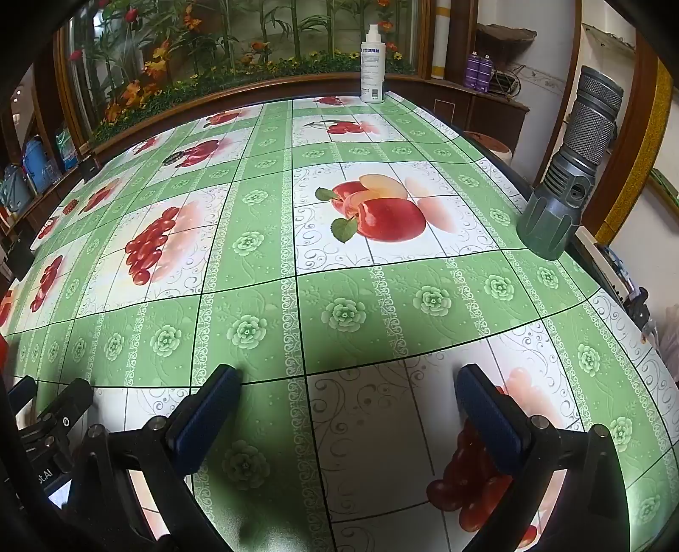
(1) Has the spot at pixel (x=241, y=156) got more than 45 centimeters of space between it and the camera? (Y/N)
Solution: N
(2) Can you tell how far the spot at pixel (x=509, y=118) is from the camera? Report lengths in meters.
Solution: Roughly 0.951 meters from the viewpoint.
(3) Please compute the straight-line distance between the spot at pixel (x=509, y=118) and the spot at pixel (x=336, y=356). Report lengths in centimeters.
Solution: Close to 152.8 centimeters.
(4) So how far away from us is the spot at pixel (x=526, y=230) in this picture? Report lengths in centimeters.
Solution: Around 16.2 centimeters.
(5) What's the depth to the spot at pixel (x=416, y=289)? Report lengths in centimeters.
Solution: I'd estimate 14.1 centimeters.
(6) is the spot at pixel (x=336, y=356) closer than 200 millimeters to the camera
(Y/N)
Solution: Y
